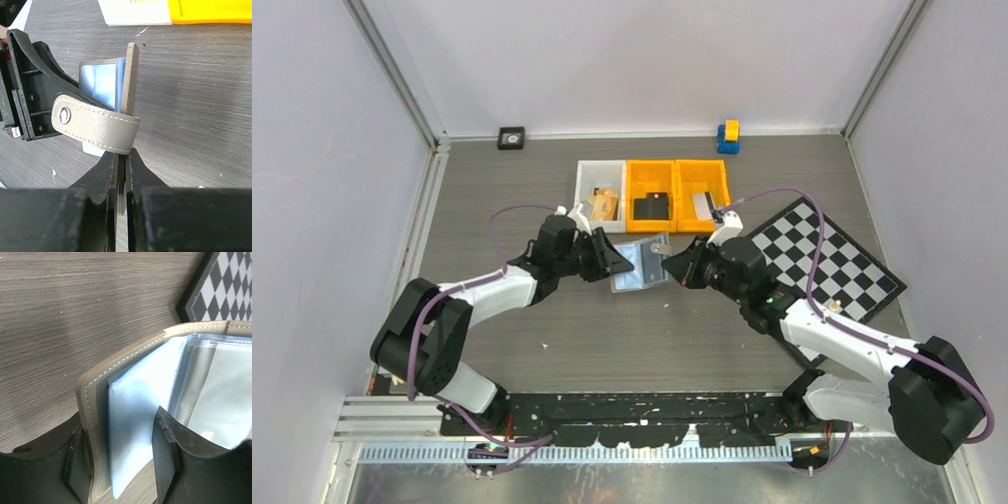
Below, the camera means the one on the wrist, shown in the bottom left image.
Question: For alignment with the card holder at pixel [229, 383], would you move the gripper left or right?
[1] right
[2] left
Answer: [1]

